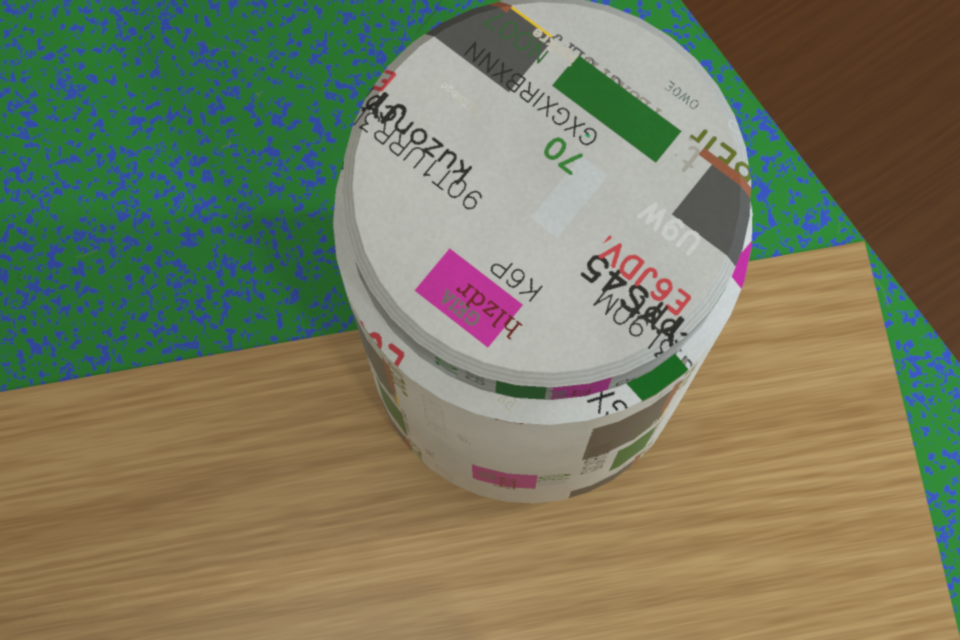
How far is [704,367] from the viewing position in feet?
1.330

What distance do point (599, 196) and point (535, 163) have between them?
0.012m

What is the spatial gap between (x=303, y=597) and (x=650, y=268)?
15.3 cm

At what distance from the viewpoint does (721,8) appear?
4.389 ft

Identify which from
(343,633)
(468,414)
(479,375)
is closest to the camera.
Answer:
(479,375)

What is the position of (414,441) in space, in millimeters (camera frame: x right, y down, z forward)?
(-14, 26, 372)

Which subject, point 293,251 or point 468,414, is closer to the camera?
point 468,414

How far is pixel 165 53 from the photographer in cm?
42.6

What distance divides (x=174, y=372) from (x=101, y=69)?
0.263 feet

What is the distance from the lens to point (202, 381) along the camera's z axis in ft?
1.329

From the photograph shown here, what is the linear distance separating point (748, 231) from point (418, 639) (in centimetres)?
14.2

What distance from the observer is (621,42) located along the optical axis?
0.286 meters

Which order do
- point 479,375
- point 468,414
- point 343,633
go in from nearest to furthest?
point 479,375 → point 468,414 → point 343,633

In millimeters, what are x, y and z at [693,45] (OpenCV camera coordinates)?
(53, -68, 426)

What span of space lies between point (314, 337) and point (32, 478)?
73mm

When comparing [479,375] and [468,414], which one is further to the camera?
[468,414]

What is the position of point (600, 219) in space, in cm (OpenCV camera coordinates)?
(2.0, -1.6, 27.8)

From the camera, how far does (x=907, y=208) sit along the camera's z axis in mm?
1299

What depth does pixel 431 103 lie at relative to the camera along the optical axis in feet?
0.929

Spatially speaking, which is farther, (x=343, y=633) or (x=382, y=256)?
(x=343, y=633)

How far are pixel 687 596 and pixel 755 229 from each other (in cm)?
9.0

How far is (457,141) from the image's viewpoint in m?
0.282

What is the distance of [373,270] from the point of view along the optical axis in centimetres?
27.7
